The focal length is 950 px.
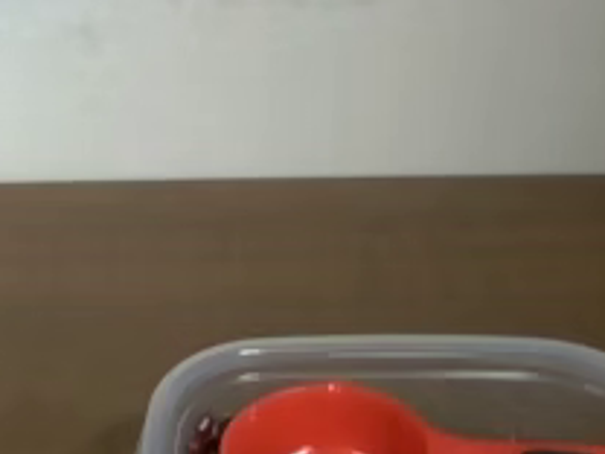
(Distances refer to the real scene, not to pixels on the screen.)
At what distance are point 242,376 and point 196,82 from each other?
0.33m

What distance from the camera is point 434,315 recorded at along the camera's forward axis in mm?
485

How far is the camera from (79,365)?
1.414ft

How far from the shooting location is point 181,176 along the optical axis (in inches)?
24.89

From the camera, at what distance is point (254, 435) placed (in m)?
0.28

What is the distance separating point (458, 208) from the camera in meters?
0.60

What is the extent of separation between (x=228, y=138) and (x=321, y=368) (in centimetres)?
32.9

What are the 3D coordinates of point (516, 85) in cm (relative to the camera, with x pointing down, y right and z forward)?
(-8.8, 13.1, 62.9)

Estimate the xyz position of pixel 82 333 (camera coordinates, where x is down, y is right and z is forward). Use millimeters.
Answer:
(52, -109, 455)

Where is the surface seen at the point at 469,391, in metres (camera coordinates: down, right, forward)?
(0.055, 0.054, 0.320)

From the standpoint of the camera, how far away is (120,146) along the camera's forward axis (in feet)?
2.03

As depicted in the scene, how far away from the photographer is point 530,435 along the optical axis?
32.1cm

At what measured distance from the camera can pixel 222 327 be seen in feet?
1.53

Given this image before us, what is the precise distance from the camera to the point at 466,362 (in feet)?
1.05

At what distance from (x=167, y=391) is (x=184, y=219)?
0.29 m

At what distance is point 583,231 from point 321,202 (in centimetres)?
15.3
